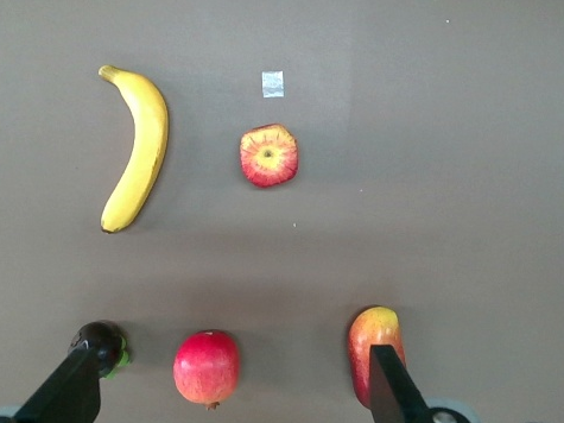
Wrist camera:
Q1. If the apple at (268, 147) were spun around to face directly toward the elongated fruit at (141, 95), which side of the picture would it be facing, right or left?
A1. left

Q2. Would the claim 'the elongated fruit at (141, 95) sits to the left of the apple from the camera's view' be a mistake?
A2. no

